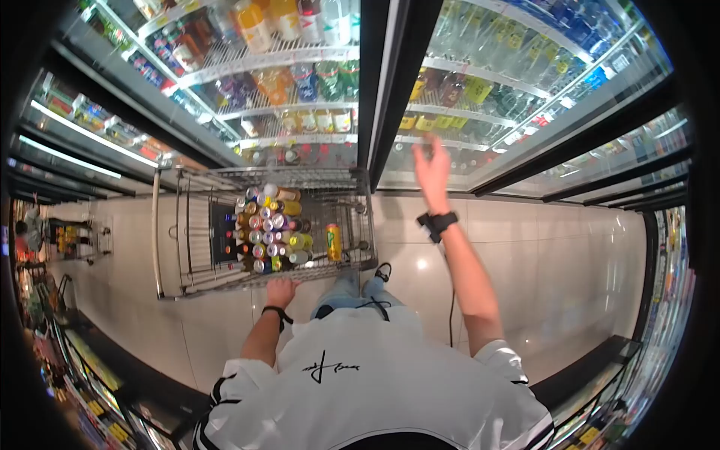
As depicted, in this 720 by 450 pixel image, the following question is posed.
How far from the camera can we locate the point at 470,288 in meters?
0.37

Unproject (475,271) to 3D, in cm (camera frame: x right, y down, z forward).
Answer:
(22.2, 9.8, 36.7)

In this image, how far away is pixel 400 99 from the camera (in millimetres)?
415

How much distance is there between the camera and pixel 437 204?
42.2 centimetres

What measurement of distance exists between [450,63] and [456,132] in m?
0.54

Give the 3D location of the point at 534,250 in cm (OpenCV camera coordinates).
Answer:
(149.5, 27.2, 145.0)

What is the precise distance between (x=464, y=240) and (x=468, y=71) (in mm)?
498

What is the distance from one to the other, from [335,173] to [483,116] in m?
1.05

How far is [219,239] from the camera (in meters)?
0.84

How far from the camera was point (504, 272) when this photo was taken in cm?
147.0

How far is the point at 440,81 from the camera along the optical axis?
683mm

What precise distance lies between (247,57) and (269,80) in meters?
0.14

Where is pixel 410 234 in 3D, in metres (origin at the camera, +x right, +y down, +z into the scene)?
(0.375, 0.114, 1.480)

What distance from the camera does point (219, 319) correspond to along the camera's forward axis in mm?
1434

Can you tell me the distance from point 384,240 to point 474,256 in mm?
1145

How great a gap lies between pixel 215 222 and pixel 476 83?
1.18m

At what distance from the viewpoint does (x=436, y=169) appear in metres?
0.42

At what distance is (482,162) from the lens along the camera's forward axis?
3.580 ft
